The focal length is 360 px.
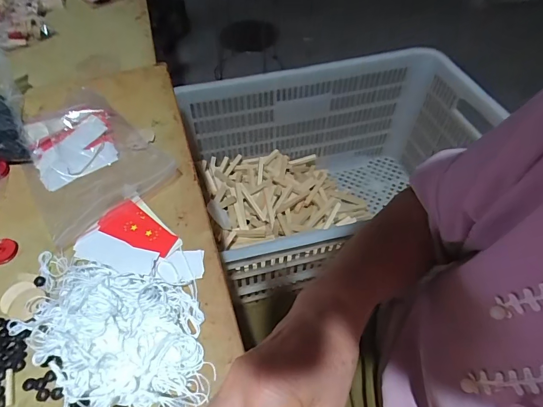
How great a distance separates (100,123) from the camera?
46.1 cm

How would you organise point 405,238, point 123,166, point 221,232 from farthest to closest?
point 221,232 > point 123,166 > point 405,238

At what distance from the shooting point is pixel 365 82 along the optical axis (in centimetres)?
76.1

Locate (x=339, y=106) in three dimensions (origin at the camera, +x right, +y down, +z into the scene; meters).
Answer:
(0.152, -0.218, 0.804)

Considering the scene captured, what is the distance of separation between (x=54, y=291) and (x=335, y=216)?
548 millimetres

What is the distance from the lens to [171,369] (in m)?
0.30

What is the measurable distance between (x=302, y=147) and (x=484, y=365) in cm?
66.6

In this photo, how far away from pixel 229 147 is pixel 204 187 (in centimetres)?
12.1

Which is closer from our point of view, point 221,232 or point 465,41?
point 221,232

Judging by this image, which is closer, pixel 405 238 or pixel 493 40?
pixel 405 238

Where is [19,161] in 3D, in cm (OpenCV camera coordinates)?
(-31.3, -5.2, 43.4)

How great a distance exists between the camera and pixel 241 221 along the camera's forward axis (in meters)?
0.77

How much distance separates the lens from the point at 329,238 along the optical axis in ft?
1.62

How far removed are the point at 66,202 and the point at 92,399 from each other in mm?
224

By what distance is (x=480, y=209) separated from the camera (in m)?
0.28

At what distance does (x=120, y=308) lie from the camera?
31.5cm

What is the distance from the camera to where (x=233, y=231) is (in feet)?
2.38

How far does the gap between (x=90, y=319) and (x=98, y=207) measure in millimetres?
144

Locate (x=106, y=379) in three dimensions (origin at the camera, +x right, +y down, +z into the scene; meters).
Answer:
(-0.135, 0.145, 0.289)

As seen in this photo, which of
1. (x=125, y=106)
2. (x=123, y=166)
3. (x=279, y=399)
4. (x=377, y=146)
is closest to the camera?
(x=279, y=399)

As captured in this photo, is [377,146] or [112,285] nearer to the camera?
[112,285]

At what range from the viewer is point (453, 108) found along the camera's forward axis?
2.396ft

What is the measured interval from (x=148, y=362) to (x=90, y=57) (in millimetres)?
516
